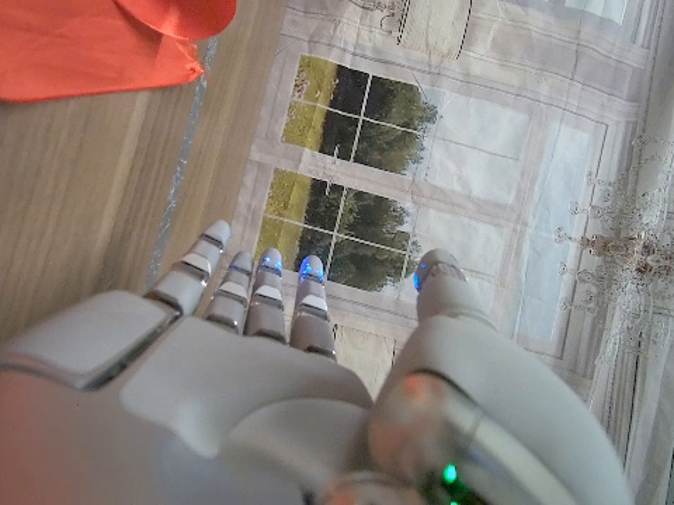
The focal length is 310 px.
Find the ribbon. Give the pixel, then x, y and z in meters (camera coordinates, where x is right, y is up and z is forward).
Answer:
(56, 44), at (-0.110, 0.076, 0.112)

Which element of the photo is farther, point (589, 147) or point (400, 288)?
point (589, 147)

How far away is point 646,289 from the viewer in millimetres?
630

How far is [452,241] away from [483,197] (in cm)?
9.1

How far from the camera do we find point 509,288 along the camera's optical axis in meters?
0.583

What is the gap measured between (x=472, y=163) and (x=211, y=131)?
45.1 centimetres

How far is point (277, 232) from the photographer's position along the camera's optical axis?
20.60 inches

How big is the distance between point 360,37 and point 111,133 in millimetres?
526

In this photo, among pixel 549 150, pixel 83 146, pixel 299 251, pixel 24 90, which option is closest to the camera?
pixel 24 90

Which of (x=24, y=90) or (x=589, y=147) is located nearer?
(x=24, y=90)

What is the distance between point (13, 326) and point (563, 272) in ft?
2.361

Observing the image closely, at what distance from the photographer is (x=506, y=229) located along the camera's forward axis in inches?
23.05

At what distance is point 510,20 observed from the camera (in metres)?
0.605

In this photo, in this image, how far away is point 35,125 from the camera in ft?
0.362

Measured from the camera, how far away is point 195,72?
219 mm

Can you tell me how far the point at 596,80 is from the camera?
2.053 feet

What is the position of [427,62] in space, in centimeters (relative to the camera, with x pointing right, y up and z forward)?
(15.3, 30.6, 58.0)

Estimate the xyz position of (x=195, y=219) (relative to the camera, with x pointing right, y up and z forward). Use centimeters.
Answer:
(-15.5, 3.3, 32.5)
